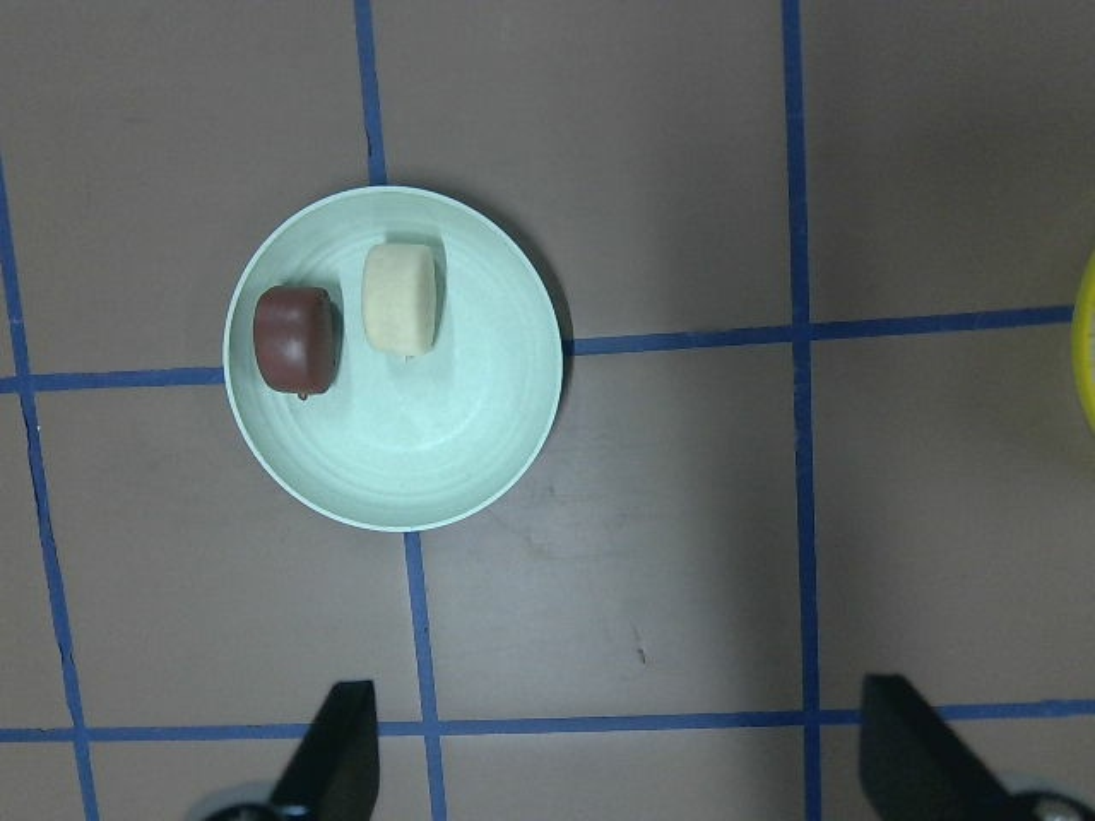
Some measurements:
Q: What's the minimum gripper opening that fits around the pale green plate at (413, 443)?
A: I'd put it at 7.8 inches.
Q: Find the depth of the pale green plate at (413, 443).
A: It's about 19.2 inches away.
